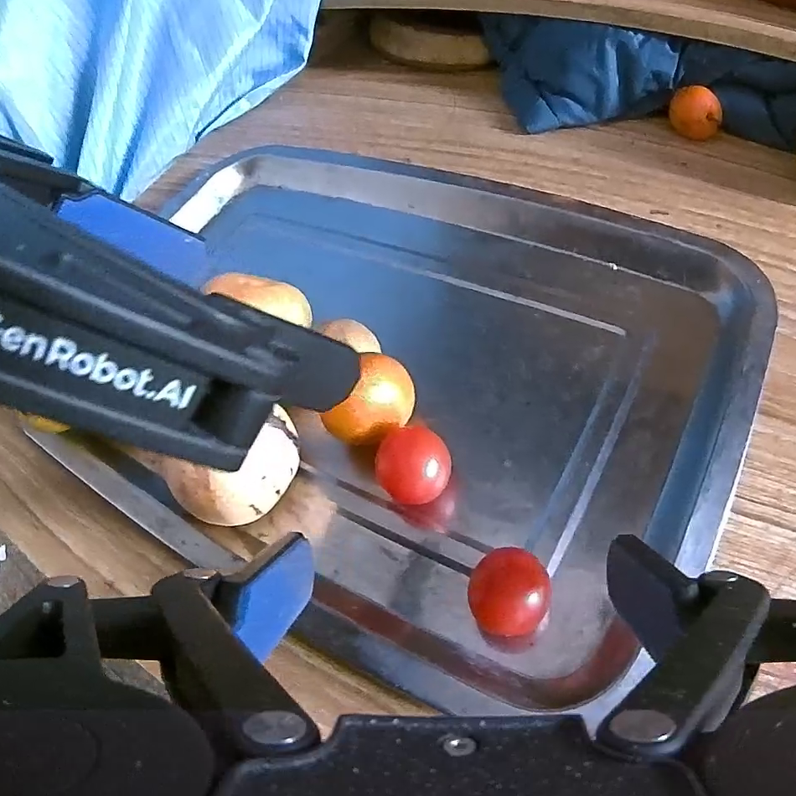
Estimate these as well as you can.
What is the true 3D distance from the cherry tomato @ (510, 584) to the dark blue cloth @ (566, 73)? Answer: Around 10.7 inches
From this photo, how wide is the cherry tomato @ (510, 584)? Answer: Around 0.9 inches
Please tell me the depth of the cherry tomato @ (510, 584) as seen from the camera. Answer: Around 6.7 inches
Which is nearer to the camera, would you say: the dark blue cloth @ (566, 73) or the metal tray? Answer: The metal tray
